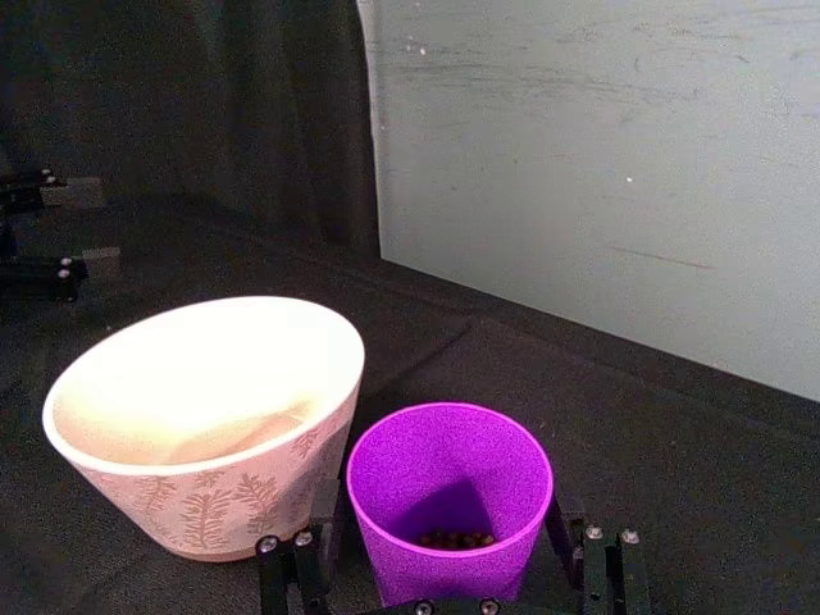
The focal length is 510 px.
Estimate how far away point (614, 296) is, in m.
0.676
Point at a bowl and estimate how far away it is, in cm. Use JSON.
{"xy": [205, 513], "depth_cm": 18.6}
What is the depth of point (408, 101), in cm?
77.3
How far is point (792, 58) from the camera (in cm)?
47.3
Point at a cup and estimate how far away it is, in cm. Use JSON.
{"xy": [449, 495], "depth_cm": 16.9}
